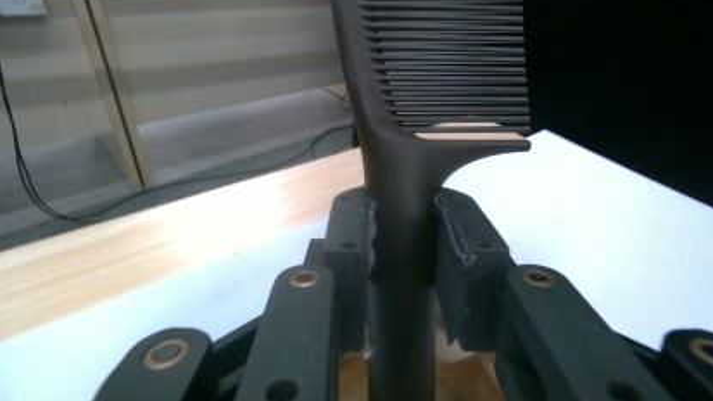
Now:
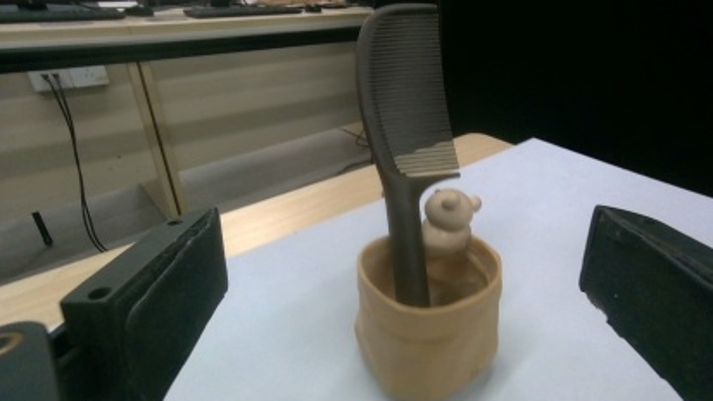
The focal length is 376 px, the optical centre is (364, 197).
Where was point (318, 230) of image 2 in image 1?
[269, 252]
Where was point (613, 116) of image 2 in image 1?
[632, 107]
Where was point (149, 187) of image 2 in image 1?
[106, 139]
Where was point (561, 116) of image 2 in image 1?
[571, 101]
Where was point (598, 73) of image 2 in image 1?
[621, 55]
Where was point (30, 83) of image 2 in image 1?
out of view
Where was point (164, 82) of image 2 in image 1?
[118, 19]
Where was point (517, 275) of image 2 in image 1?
hidden
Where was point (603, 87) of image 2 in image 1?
[625, 72]
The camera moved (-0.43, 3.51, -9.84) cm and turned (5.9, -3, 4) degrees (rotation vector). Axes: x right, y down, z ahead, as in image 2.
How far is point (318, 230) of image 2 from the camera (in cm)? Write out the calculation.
Same point in image 1: (269, 252)
Lens distortion: small
Corrected for the turn = (269, 252) rotated by (-5.9, 3, -4) degrees = (293, 297)
Shift in y = 297 - 230 = 67 px
Pixels from centre = 297 - 197 = 100 px
Depth = (focal length * move down - pixels from centre * move ahead) / shift = (376 * 3.51 - 100 * (-9.84)) / 67 = (1319.76 - (-984)) / 67 = 2303.76 / 67 = 34.4 cm
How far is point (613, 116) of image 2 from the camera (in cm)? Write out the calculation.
Same point in image 1: (632, 107)
Lens distortion: small
Corrected for the turn = (632, 107) rotated by (-5.9, 3, -4) degrees = (651, 125)
Shift in x = 651 - 613 = 38 px
Pixels from centre = 651 - 364 = 287 px
Depth = (focal length * move right - pixels from centre * move ahead) / shift = (376 * (-0.43) - 287 * (-9.84)) / 38 = (-161.68 - (-2824.08)) / 38 = 2662.4 / 38 = 70.1 cm
